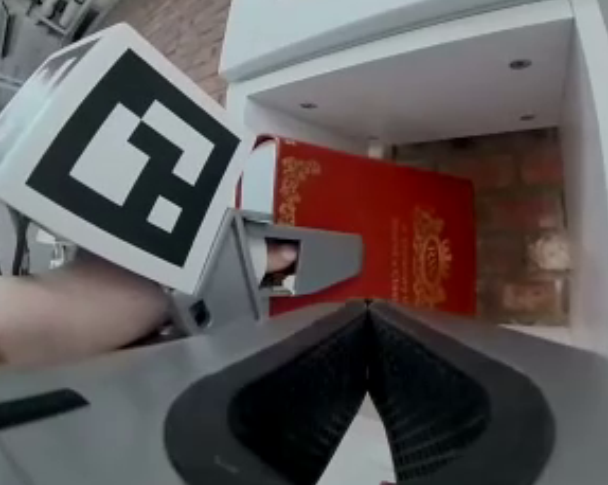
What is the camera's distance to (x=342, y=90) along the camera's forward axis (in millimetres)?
235

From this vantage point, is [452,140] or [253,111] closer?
[253,111]

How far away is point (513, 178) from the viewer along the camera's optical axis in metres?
0.366

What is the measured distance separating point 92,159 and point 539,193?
0.450m

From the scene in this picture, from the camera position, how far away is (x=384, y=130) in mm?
346

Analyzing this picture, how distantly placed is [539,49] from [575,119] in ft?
0.203

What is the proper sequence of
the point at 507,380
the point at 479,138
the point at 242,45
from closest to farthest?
the point at 507,380
the point at 242,45
the point at 479,138

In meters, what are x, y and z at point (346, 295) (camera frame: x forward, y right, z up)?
(0.210, 0.026, -0.034)

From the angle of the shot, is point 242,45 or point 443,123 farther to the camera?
point 443,123

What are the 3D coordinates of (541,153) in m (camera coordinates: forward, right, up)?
(0.335, 0.309, 0.100)

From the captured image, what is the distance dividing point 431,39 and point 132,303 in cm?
19.8

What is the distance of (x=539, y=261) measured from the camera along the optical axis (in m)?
0.358

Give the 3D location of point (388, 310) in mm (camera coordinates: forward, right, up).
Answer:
(105, 27, -23)

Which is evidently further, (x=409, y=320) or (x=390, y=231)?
(x=390, y=231)

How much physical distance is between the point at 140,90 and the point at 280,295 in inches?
4.70

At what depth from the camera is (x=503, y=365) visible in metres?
0.067

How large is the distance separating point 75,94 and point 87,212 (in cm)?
3.3

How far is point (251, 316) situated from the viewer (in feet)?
0.422

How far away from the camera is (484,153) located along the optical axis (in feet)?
1.266

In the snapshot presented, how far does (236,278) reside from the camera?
12.3 centimetres

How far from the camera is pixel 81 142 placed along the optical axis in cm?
8.1

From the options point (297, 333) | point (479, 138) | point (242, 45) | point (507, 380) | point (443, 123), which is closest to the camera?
point (507, 380)

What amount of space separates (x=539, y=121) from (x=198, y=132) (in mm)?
336
